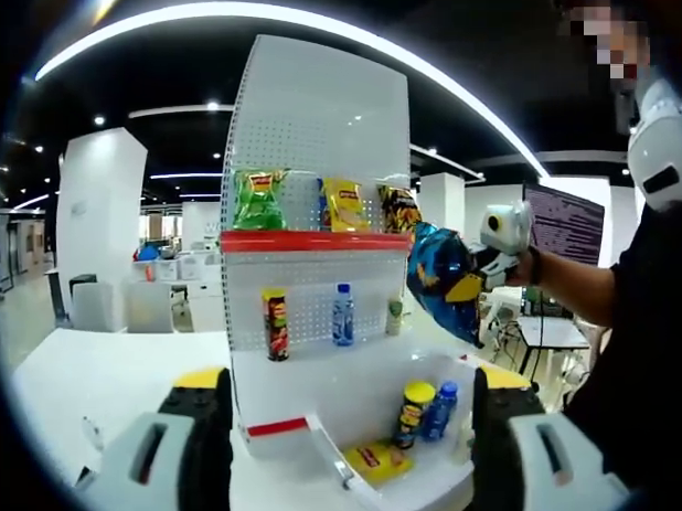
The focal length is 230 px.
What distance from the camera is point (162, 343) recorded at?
33.30 inches

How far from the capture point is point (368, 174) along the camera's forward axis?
2.697 ft

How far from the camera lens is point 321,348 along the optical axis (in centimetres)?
72.7

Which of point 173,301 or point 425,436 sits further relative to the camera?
point 173,301

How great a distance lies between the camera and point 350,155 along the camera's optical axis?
786 millimetres

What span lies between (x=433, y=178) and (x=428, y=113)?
1.970 meters

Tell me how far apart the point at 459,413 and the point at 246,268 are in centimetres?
74.9

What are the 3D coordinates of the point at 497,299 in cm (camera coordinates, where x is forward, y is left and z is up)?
(198.6, -161.7, -45.5)

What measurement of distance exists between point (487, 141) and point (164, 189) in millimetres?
7135

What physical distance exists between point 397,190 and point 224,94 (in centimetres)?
259.4

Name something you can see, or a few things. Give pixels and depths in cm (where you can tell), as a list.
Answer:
- green snack bag [257, 199]: 44.8 cm
- dark snack bag [398, 210]: 73.9 cm
- yellow-lidded can [411, 412]: 41.2 cm
- chip can [276, 323]: 60.8 cm
- yellow snack bag [343, 204]: 64.9 cm
- water bottle [342, 313]

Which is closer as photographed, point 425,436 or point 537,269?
point 537,269

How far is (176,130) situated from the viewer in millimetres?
2440

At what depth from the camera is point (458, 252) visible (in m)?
0.253

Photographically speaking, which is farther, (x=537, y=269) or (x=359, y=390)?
(x=359, y=390)

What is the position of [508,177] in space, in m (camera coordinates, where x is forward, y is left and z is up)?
(3.829, -3.561, 1.717)

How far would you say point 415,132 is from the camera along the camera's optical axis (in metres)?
3.080

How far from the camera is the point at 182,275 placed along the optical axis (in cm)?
214.2
